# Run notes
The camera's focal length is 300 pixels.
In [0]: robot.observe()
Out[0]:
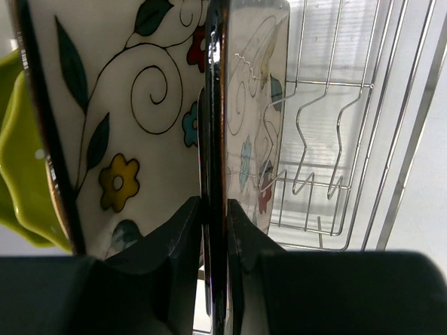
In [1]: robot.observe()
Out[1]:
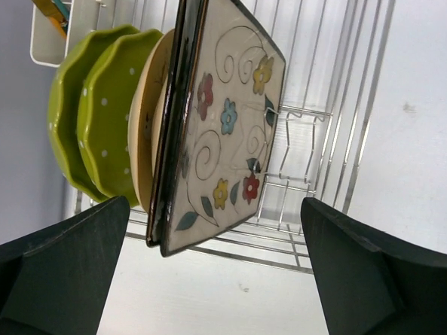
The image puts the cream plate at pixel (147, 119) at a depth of 9.4 inches.
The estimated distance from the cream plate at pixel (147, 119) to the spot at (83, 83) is 3.0 inches.
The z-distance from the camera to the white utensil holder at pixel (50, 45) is 12.3 inches.
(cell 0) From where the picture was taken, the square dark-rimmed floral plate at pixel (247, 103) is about 7.3 inches away.
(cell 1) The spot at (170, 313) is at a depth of 18.2 inches.
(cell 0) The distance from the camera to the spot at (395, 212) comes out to 13.3 inches.
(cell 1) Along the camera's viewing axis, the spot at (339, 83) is 16.3 inches out.
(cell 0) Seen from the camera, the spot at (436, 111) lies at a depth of 11.3 inches.
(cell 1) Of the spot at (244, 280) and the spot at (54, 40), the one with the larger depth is the spot at (244, 280).
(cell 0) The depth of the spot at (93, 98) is 5.5 inches.
